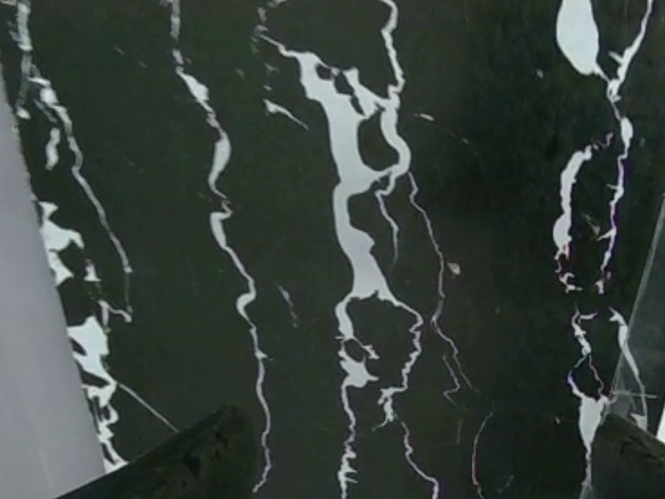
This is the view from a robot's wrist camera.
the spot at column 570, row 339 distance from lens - 7.4 inches
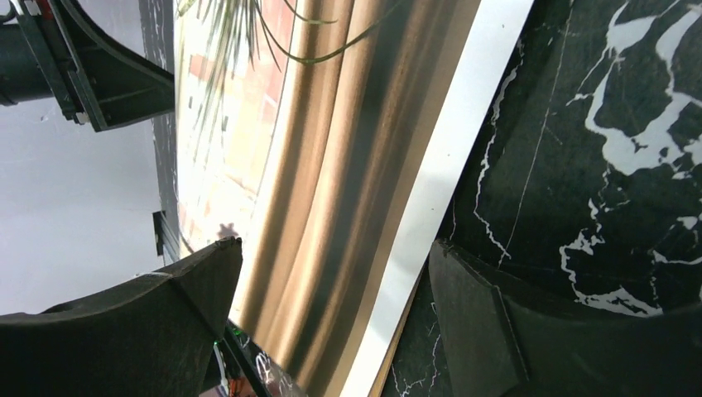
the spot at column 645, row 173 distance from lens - 3.7 inches
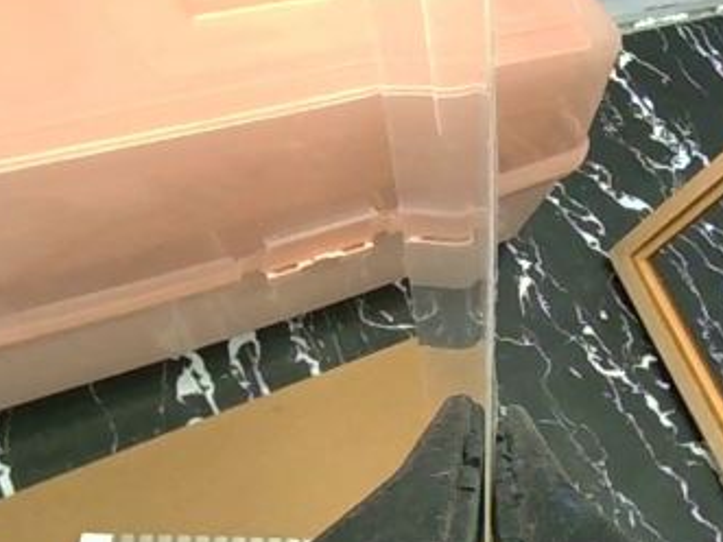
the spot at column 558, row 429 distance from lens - 25.0 inches
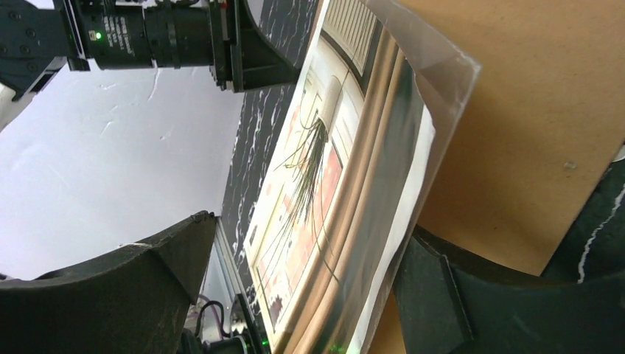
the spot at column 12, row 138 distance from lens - 18.6 inches
